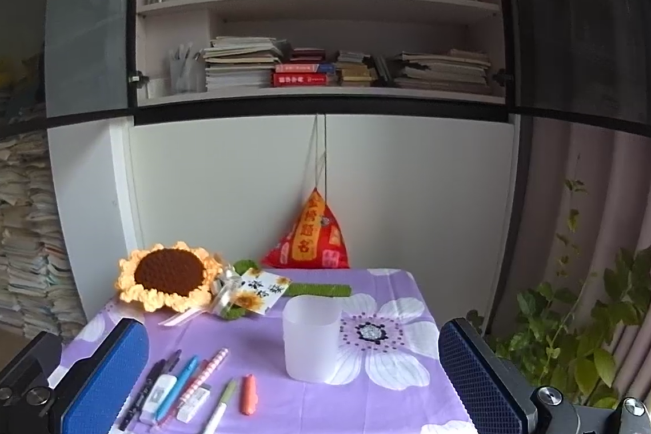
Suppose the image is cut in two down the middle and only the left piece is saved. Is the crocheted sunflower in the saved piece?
yes
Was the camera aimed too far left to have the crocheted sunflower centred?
no
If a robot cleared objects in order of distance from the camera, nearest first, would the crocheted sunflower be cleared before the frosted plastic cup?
no
